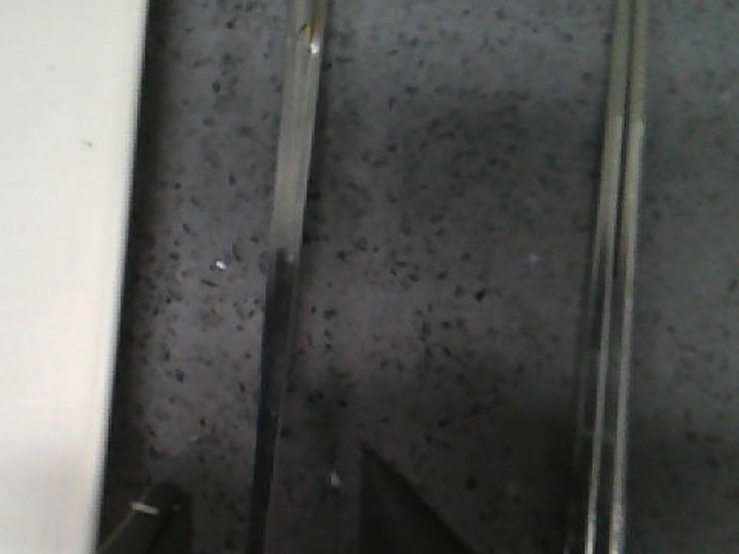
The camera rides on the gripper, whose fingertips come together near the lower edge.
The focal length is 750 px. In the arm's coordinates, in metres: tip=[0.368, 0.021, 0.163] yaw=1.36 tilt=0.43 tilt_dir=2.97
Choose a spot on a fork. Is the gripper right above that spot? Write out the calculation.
Fork: pixel (277, 362)
Where the gripper would land: (287, 490)
Offset right in the image ≈ -0.002 m
Offset up in the image ≈ 0.028 m
Image right, in the arm's axes = (cos(yaw), sin(yaw)) = (cos(1.36), sin(1.36)) = (0.209, 0.978)
Image up, in the arm's axes = (-sin(yaw), cos(yaw)) = (-0.978, 0.209)
Move = offset right × image right + offset up × image up = -0.002 × (0.209, 0.978) + 0.028 × (-0.978, 0.209) = (-0.028, 0.004) m
Target = tip + move = (0.368, 0.021) + (-0.028, 0.004) = (0.340, 0.025) m
Distance to move = √((-0.028)² + 0.004²) = 0.028 m
Lined up (within 0.02 m)? 0.028 ≥ 0.02, so no
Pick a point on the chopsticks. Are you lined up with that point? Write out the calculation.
Chopsticks: pixel (611, 315)
Where the gripper would land: (287, 490)
Offset right in the image ≈ 0.073 m
Offset up in the image ≈ 0.038 m
Image right, in the arm's axes = (cos(yaw), sin(yaw)) = (cos(1.36), sin(1.36)) = (0.209, 0.978)
Image up, in the arm's axes = (-sin(yaw), cos(yaw)) = (-0.978, 0.209)
Move = offset right × image right + offset up × image up = 0.073 × (0.209, 0.978) + 0.038 × (-0.978, 0.209) = (-0.022, 0.079) m
Target = tip + move = (0.368, 0.021) + (-0.022, 0.079) = (0.346, 0.100) m
Distance to move = √((-0.022)² + 0.079²) = 0.082 m
Lined up (within 0.02 m)? 0.082 ≥ 0.02, so no
